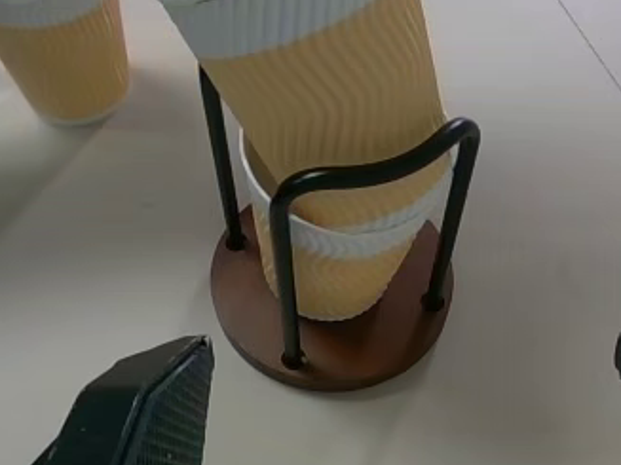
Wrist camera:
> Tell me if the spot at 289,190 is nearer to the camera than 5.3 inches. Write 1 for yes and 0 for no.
0
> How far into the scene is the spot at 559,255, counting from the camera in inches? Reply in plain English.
The distance between the lens and the spot at 559,255 is 13.4 inches.
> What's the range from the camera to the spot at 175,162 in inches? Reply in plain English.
The camera sees the spot at 175,162 at a depth of 14.9 inches.
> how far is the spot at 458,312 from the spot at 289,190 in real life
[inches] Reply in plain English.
The distance separating the spot at 289,190 and the spot at 458,312 is roughly 5.3 inches.
